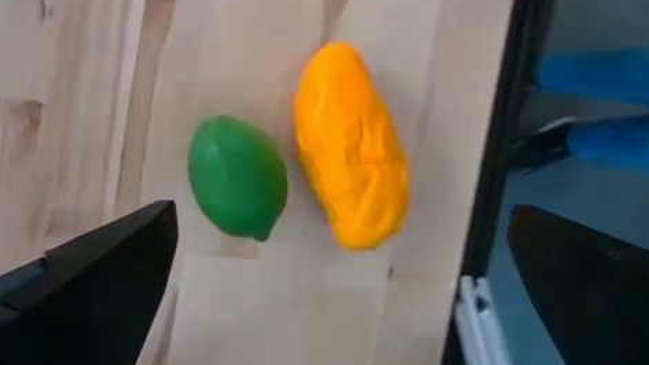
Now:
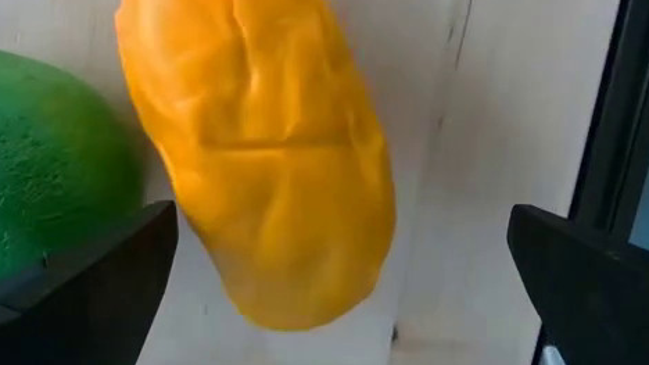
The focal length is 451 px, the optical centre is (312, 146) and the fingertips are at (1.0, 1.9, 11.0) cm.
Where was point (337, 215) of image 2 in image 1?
[397, 193]
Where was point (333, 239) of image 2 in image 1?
[390, 202]
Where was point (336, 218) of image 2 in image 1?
[396, 194]
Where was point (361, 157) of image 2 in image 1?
[405, 172]
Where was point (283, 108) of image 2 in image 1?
[376, 148]
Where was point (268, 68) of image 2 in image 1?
[371, 132]
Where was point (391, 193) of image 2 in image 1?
[409, 187]
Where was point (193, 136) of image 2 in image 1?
[341, 157]
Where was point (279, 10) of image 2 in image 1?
[374, 111]
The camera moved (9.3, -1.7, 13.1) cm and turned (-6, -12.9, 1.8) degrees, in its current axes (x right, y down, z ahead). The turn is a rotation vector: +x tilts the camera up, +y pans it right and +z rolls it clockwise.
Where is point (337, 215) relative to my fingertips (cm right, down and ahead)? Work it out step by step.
Same point in image 1: (397, 193)
Lens distortion: small
Without the rotation = (397, 193) rotated by (6, 12.9, -1.8) degrees = (509, 143)
Shift in x = 509 − 337 = 172 px
Pixels from centre = 509 − 312 = 197 px
Depth = (focal length × move right − pixels from centre × move ahead) ÷ shift = (451 × 9.3 − 197 × 13.1) ÷ 172 = (4194.3 − 2580.7) ÷ 172 = 1613.6 ÷ 172 = 9.4 cm
Right of the camera = (x − centre x) × depth ÷ focal length = (337 − 312) × 9.4 ÷ 451 = 0.5 cm
Down from the camera = (y − centre y) × depth ÷ focal length = (215 − 146) × 9.4 ÷ 451 = 1.4 cm
Offset = (right, down, depth) − fingertips = (0.5, 1.4, 9.4) − (1.0, 1.9, 11.0) = (-0.5, -0.5, -1.6) cm
Between the fingers? yes
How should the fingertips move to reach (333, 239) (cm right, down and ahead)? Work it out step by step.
Same point in image 1: (390, 202)
Lens distortion: small
Without the rotation = (390, 202) rotated by (6, 12.9, -1.8) degrees = (501, 152)
Shift in x = 501 − 333 = 168 px
Pixels from centre = 501 − 312 = 189 px
Depth = (focal length × move right − pixels from centre × move ahead) ÷ shift = (451 × 9.3 − 189 × 13.1) ÷ 168 = (4194.3 − 2475.9) ÷ 168 = 1718.4 ÷ 168 = 10.2 cm
Right of the camera = (x − centre x) × depth ÷ focal length = (333 − 312) × 10.2 ÷ 451 = 0.5 cm
Down from the camera = (y − centre y) × depth ÷ focal length = (239 − 146) × 10.2 ÷ 451 = 2.1 cm
Offset = (right, down, depth) − fingertips = (0.5, 2.1, 10.2) − (1.0, 1.9, 11.0) = (-0.5, 0.2, -0.8) cm
Between the fingers? yes
